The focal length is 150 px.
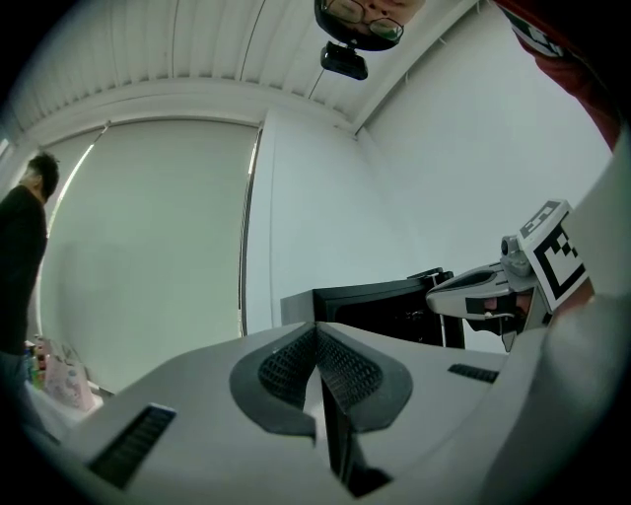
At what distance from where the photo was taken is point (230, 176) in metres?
0.84

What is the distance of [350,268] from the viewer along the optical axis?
2.849 ft

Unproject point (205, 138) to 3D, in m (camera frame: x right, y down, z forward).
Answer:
(-0.843, -0.867, 0.822)

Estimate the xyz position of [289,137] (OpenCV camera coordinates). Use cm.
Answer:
(-20.7, -90.3, 100.4)

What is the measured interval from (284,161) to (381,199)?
2.929ft

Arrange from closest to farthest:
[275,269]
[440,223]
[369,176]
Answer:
[275,269] → [440,223] → [369,176]

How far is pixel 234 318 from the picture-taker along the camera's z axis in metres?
0.65

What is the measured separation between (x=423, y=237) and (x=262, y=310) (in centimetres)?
124.4

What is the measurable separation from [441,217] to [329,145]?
3.721ft

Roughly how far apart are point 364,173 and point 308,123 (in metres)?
0.74

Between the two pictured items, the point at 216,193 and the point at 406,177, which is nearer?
the point at 216,193

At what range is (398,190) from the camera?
1.28 meters

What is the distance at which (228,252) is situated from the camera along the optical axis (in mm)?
730

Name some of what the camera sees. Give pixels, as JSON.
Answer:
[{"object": "fridge", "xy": [380, 302]}]

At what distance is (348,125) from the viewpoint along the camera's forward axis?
1.48m

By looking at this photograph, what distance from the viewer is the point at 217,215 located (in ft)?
2.47

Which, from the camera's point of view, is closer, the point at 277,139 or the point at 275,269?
the point at 275,269

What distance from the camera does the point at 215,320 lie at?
0.61 metres
